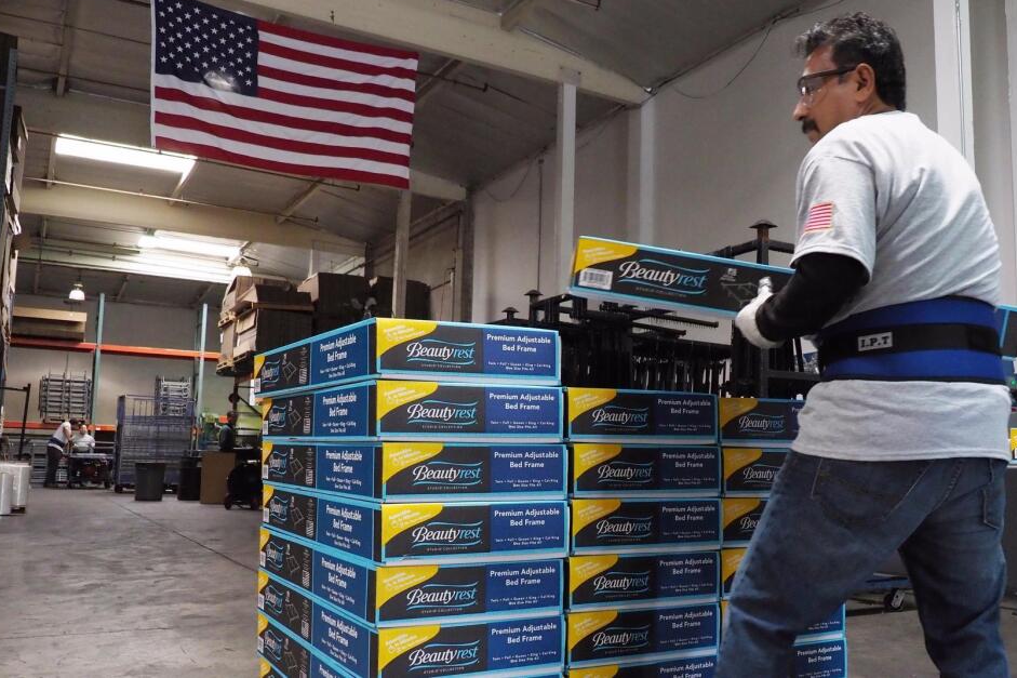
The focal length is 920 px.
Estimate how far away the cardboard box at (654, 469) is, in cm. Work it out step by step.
Edges: (570, 469), (720, 469)
Physical size ≈ 39.2 cm
Size in pixels = 720 - 570 = 150 px
Depth = focal length * physical size / size in pixels = 920 * 39.2 / 150 = 240.4 cm
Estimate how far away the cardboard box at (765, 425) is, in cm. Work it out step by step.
Edges: (718, 421), (797, 423)
Physical size ≈ 22.1 cm
Size in pixels = sqrt((797 - 718)^2 + (423 - 421)^2) = 79 px
Depth = focal length * physical size / size in pixels = 920 * 22.1 / 79 = 257.4 cm
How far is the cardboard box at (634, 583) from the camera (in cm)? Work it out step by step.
Edges: (566, 582), (719, 575)
Physical size ≈ 39.5 cm
Size in pixels = sqrt((719 - 566)^2 + (582 - 575)^2) = 153 px
Depth = focal length * physical size / size in pixels = 920 * 39.5 / 153 = 237.5 cm
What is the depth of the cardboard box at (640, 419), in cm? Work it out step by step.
Edges: (565, 414), (717, 416)
Physical size ≈ 39.8 cm
Size in pixels = sqrt((717 - 565)^2 + (416 - 414)^2) = 152 px
Depth = focal length * physical size / size in pixels = 920 * 39.8 / 152 = 240.9 cm
